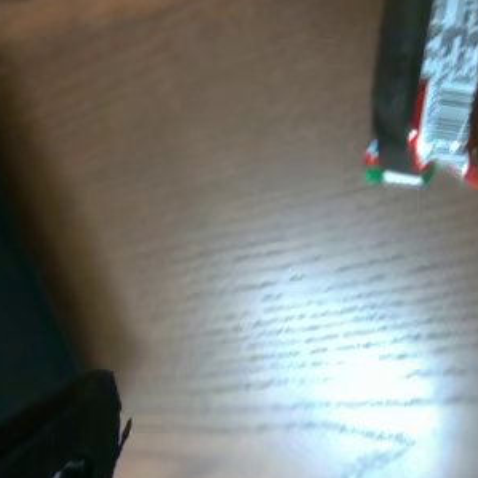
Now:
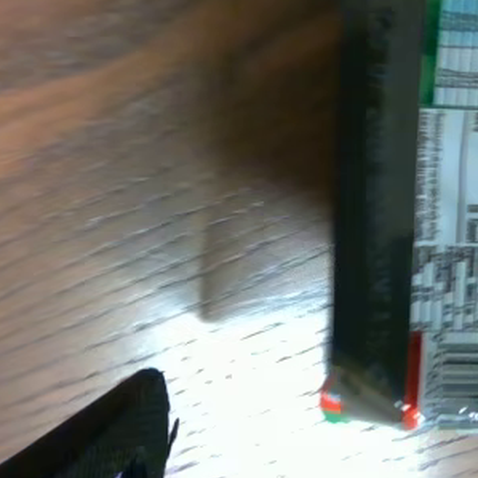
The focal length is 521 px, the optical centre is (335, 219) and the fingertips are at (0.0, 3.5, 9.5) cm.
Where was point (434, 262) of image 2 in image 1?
[441, 35]
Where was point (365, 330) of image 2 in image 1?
[395, 76]
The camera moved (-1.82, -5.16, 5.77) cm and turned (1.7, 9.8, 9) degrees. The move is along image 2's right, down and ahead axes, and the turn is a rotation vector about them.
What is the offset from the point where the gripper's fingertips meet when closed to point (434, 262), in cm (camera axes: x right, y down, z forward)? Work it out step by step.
In image 1: (441, 35)
Lens distortion: small
Corrected for the turn = (441, 35) rotated by (-1.7, -9.8, -9) degrees = (322, 48)
Shift in y = 48 - 262 = -214 px
Pixels from centre = 48 - 219 = -171 px
Depth = (focal length × move down - pixels from centre × move ahead) / shift = (521 × (-5.16) - (-171) × 5.77) / (-214) = (-2688.36 - (-986.67)) / (-214) = -1701.69 / (-214) = 8.0 cm
Right of the camera = (x - centre x) × depth / focal length = (434 - 335) × 8.0 / 521 = 1.5 cm
Down from the camera = (y - centre y) × depth / focal length = (262 - 219) × 8.0 / 521 = 0.7 cm
From the fingertips = (right, down, depth) - fingertips = (1.5, 0.7, 8.0) - (0.0, 3.5, 9.5) = (1.5, -2.8, -1.5) cm
Between the fingers? no
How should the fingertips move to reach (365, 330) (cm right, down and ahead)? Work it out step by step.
In image 1: (395, 76)
Lens distortion: small
Corrected for the turn = (395, 76) rotated by (-1.7, -9.8, -9) degrees = (284, 92)
Shift in y = 92 - 330 = -238 px
Pixels from centre = 92 - 219 = -127 px
Depth = (focal length × move down - pixels from centre × move ahead) / shift = (521 × (-5.16) - (-127) × 5.77) / (-238) = (-2688.36 - (-732.79)) / (-238) = -1955.57 / (-238) = 8.2 cm
Right of the camera = (x - centre x) × depth / focal length = (365 - 335) × 8.2 / 521 = 0.5 cm
Down from the camera = (y - centre y) × depth / focal length = (330 - 219) × 8.2 / 521 = 1.7 cm
From the fingertips = (right, down, depth) - fingertips = (0.5, 1.7, 8.2) - (0.0, 3.5, 9.5) = (0.5, -1.8, -1.3) cm
Between the fingers? no
